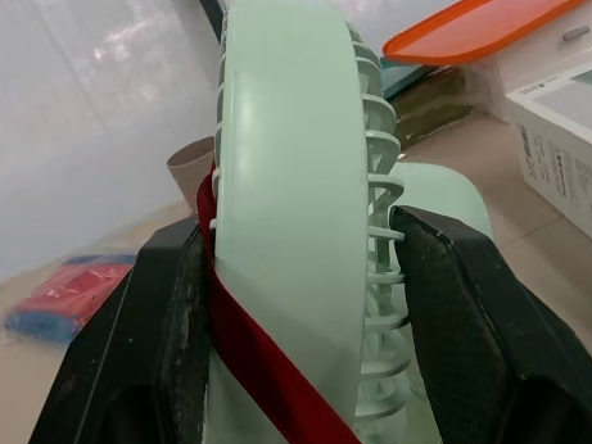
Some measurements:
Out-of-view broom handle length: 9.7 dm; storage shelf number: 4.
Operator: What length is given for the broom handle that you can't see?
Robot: The broom handle's length is given as 9.7 dm.
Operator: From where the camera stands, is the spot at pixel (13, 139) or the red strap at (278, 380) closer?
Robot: red strap at (278, 380)
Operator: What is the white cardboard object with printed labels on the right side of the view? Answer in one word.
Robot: Box
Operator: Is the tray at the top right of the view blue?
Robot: No, the tray at the top right is orange.
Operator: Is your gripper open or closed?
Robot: Open, around a pale green object
